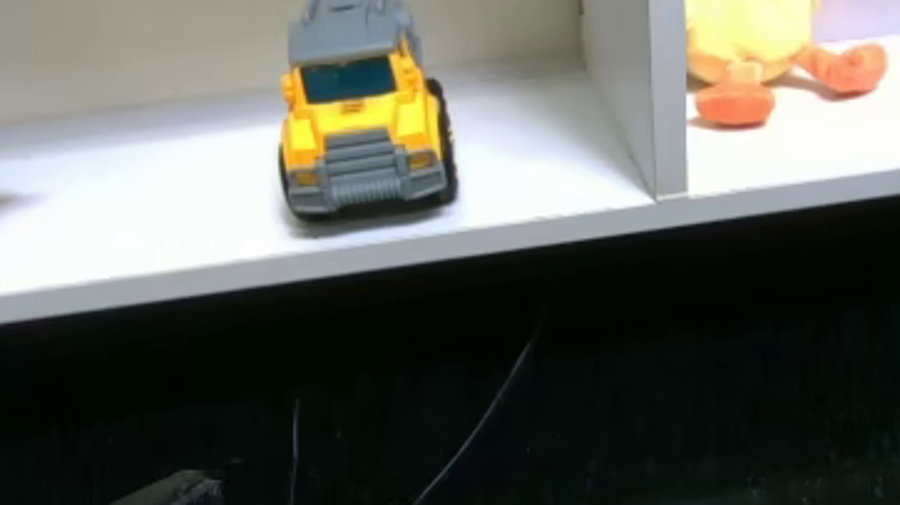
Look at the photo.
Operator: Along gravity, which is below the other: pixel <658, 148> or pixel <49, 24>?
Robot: pixel <658, 148>
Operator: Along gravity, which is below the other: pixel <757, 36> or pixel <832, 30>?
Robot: pixel <832, 30>
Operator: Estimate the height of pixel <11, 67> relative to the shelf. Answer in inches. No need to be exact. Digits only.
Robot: 1
